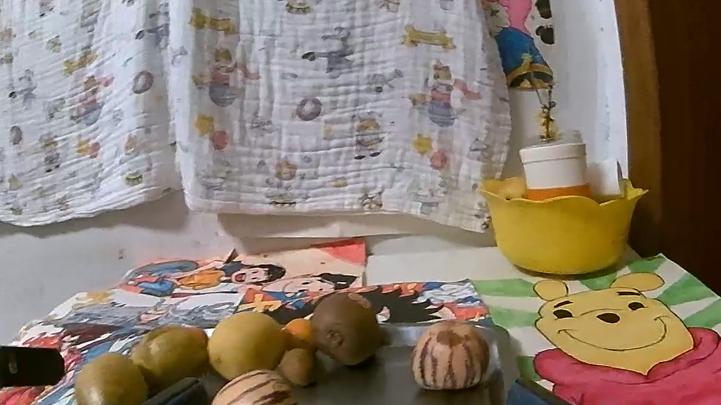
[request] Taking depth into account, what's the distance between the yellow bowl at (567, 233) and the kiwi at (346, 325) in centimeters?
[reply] 27.9 centimeters
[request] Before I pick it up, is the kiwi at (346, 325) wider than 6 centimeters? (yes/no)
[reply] no
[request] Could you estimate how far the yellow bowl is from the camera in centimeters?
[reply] 46.9 centimeters
